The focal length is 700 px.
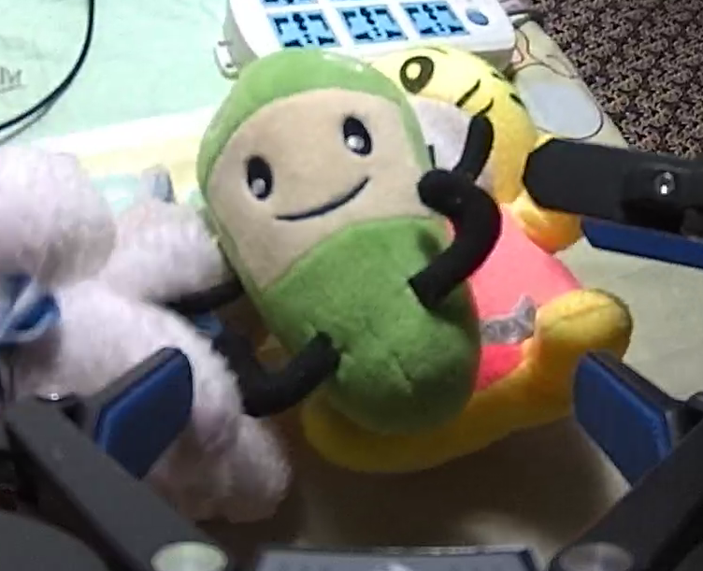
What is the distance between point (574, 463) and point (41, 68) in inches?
13.65

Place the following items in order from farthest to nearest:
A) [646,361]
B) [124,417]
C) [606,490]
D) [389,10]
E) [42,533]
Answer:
1. [389,10]
2. [646,361]
3. [606,490]
4. [124,417]
5. [42,533]

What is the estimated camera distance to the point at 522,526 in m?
0.278

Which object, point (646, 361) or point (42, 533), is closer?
point (42, 533)

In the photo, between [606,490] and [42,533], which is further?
[606,490]

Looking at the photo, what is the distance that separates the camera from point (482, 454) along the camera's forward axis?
29.2 cm

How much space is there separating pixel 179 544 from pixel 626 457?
0.259 feet

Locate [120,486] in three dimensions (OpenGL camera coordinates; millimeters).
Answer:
(-28, -25, -79)

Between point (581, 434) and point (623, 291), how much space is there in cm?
8.8

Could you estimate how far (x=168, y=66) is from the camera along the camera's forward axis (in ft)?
1.222

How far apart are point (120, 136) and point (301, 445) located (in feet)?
0.599

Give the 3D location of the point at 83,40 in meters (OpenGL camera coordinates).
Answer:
(-0.160, 0.139, -0.371)

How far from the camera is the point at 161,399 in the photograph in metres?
0.125

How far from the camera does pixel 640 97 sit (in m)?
0.621

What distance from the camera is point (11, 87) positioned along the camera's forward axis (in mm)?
344

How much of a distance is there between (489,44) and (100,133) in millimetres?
225

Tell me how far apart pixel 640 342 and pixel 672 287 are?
4.5 cm

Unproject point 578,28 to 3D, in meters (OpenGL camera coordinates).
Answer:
(0.235, 0.263, -0.659)

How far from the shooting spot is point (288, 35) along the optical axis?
352mm

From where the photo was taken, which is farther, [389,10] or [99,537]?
[389,10]

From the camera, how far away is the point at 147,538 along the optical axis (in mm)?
69

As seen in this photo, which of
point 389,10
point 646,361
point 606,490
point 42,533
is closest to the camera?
point 42,533

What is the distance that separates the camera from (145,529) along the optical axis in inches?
2.80
